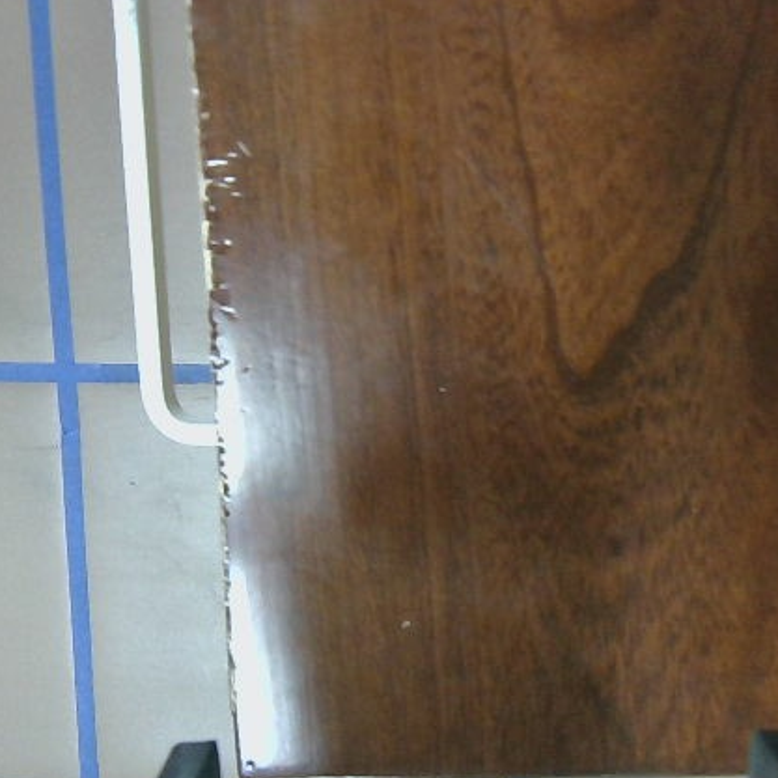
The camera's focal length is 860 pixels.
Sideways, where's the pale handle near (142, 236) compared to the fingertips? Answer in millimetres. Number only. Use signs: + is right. -101
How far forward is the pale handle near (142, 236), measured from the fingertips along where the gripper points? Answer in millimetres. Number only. 134
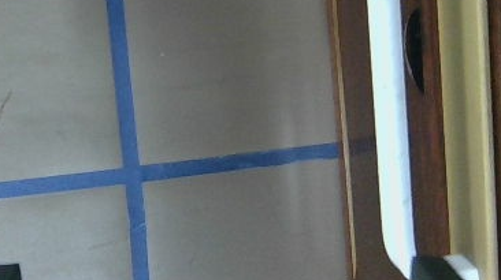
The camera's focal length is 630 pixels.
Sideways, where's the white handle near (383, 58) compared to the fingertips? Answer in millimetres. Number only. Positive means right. 66
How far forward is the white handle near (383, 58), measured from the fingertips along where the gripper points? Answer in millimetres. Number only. 72
